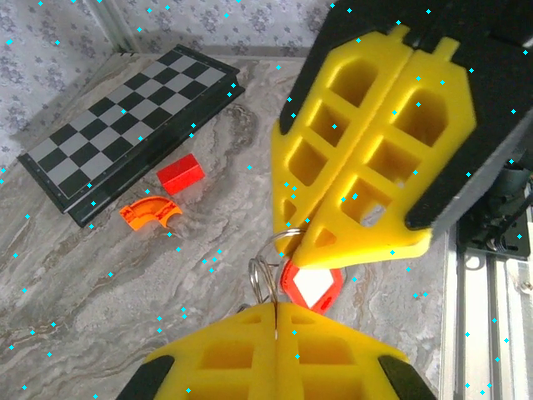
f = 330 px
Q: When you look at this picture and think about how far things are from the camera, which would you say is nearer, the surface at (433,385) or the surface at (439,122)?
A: surface at (439,122)
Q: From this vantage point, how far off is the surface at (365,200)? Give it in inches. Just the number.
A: 3.6
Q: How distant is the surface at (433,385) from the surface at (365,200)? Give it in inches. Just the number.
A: 11.8
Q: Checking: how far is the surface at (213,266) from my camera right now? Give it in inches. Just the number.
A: 16.1
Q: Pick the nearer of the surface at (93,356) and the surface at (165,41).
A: surface at (93,356)
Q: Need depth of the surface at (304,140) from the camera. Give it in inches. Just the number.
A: 3.6
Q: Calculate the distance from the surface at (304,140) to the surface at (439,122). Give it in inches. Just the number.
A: 1.3
